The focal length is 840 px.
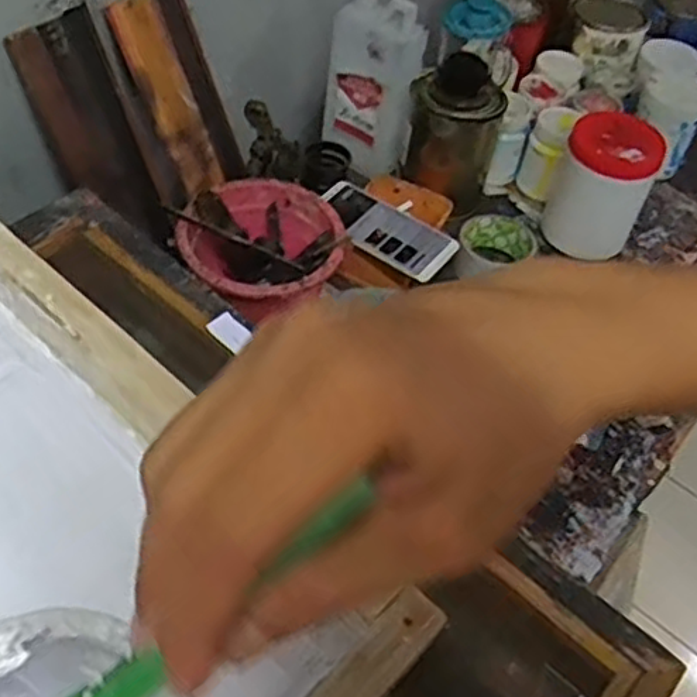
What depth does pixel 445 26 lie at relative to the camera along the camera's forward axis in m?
0.868

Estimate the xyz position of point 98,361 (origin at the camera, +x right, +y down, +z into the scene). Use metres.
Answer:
(-0.175, 0.009, 0.582)

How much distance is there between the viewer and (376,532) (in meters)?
0.198

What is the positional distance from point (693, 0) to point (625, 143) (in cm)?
40.4

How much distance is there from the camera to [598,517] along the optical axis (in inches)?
30.12

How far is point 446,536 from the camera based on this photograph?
197mm

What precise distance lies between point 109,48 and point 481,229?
0.455 metres

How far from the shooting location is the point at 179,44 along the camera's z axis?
836mm

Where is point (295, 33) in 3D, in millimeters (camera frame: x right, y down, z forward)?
(-64, -383, 1004)

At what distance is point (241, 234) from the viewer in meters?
0.766

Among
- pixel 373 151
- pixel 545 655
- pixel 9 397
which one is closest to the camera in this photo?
pixel 9 397

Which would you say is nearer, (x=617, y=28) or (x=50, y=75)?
(x=50, y=75)

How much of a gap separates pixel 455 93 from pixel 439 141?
62 millimetres

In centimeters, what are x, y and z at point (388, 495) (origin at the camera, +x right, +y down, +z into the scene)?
(0.9, 3.4, 19.4)

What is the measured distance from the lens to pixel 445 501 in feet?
0.635

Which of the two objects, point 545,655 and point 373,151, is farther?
point 373,151

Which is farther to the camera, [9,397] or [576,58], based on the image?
[576,58]

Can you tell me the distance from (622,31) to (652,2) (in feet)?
0.434

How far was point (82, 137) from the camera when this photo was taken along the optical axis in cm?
76.2

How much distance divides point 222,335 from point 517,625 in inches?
12.79

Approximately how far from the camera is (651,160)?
0.900 m

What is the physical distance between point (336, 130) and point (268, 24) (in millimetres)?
153

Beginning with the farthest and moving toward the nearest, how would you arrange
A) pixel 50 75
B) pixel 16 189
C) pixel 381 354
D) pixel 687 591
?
1. pixel 687 591
2. pixel 16 189
3. pixel 50 75
4. pixel 381 354
